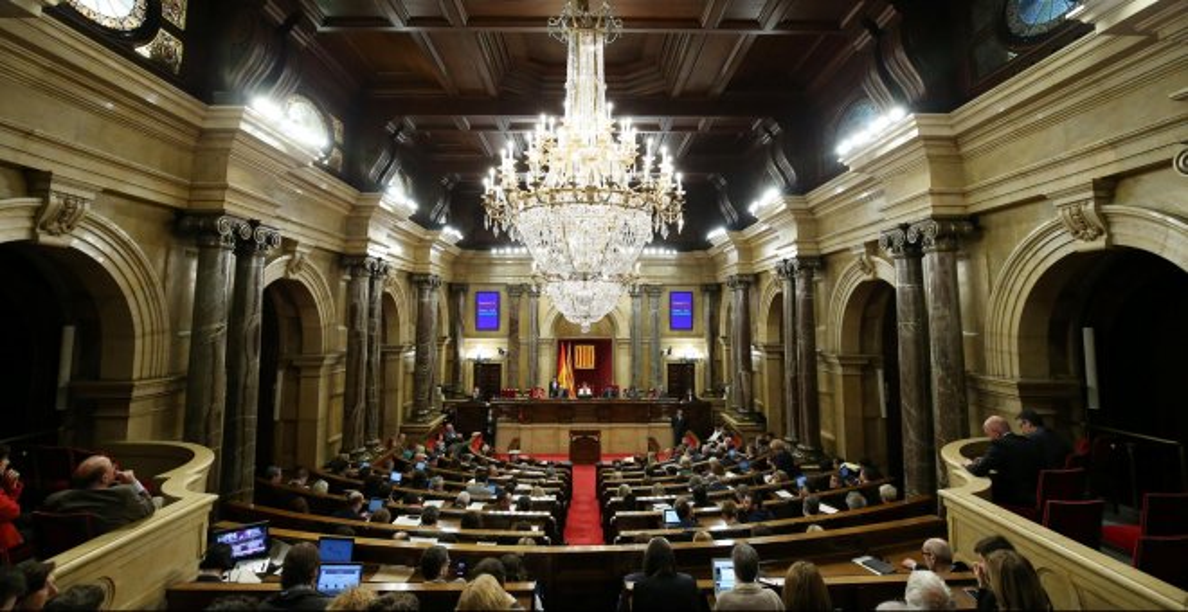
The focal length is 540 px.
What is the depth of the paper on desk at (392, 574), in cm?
474.4
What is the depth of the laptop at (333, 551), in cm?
464.8
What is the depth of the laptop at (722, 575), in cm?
403.9
